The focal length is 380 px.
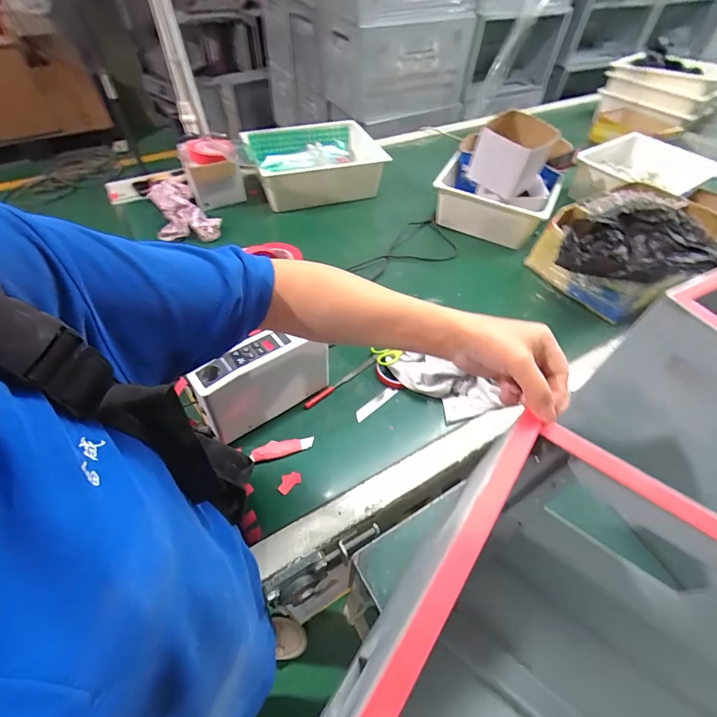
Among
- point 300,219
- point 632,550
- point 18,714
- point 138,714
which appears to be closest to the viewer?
point 18,714

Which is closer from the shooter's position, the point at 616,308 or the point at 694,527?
the point at 694,527

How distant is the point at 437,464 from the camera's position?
1.958 ft

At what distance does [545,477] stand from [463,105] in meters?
1.91

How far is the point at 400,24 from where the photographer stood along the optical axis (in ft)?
4.63

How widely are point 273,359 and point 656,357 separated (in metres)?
0.49

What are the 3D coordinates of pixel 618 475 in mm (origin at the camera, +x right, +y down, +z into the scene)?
(196, 89, 286)

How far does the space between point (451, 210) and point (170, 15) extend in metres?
0.78

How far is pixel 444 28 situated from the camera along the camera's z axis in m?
1.70

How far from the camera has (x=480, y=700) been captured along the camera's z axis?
0.43m

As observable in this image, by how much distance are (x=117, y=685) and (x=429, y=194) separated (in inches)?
50.28

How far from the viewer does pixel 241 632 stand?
0.38 m

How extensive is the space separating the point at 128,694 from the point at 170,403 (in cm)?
17.5

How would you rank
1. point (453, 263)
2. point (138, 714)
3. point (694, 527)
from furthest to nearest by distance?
point (453, 263)
point (694, 527)
point (138, 714)

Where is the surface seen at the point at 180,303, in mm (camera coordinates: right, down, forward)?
(-131, -41, 280)

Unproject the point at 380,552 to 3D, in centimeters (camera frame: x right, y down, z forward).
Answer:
(3.1, 27.3, 53.4)

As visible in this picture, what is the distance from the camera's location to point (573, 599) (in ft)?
1.49

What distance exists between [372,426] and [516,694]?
14.79 inches

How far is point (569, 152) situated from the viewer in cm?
103.0

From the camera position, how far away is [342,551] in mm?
526

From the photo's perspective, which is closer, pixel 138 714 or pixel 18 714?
pixel 18 714

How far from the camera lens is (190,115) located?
1020 mm

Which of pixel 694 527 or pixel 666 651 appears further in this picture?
pixel 666 651
